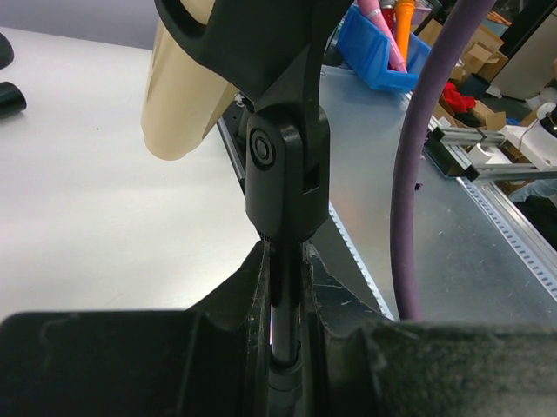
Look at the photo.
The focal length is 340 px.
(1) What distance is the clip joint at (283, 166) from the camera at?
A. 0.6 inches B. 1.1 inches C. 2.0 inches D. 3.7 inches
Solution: D
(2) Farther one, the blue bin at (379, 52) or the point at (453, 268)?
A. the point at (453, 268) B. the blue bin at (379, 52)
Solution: B
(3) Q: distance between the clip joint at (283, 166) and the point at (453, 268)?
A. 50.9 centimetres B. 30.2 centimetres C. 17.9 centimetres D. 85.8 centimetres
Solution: A
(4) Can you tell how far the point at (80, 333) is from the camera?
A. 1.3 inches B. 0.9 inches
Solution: A
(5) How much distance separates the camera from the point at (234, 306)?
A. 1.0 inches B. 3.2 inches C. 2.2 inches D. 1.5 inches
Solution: B
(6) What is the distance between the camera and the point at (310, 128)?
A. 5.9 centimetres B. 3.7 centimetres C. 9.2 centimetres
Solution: C
